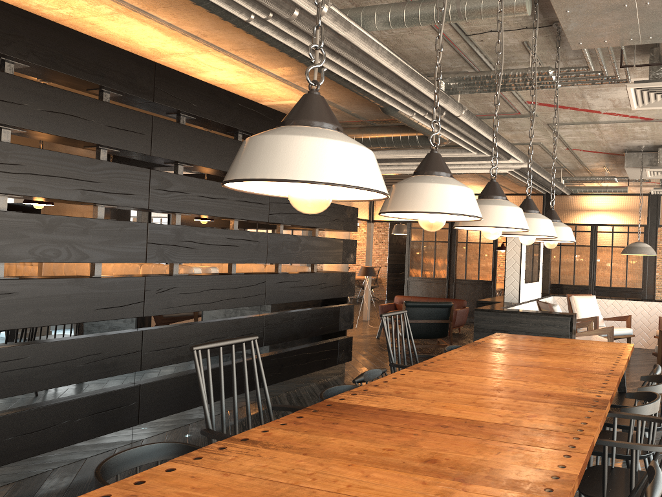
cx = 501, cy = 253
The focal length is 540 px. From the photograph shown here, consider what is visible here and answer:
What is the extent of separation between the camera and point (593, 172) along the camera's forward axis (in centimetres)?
1002

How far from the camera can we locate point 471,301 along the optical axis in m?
12.0

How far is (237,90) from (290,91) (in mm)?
584

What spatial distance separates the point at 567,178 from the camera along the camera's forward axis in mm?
9607

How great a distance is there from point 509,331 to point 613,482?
3.92 metres

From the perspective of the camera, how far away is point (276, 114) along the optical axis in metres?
5.07

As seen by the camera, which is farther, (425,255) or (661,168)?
(425,255)

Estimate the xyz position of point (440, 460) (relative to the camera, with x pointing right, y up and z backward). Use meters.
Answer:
(-0.19, -0.64, -1.67)

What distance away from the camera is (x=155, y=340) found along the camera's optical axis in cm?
395

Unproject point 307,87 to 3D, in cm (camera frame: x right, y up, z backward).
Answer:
(-199, 170, -551)

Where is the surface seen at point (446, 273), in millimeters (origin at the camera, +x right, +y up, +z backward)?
(-1249, -441, -12186)

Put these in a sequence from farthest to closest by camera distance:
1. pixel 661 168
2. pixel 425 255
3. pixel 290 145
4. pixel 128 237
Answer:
1. pixel 425 255
2. pixel 661 168
3. pixel 128 237
4. pixel 290 145

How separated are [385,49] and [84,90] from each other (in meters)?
2.09

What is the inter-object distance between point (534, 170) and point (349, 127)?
258 centimetres

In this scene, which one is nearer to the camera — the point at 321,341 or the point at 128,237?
the point at 128,237

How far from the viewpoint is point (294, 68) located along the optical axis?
494 cm

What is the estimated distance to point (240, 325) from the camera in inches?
186

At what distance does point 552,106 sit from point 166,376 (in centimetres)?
437

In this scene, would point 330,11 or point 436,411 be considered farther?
point 330,11

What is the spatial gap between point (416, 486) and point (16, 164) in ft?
10.6

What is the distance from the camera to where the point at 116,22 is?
407 cm

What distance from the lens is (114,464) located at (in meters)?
1.74

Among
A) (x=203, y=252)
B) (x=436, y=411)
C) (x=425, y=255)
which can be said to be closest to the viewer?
(x=436, y=411)
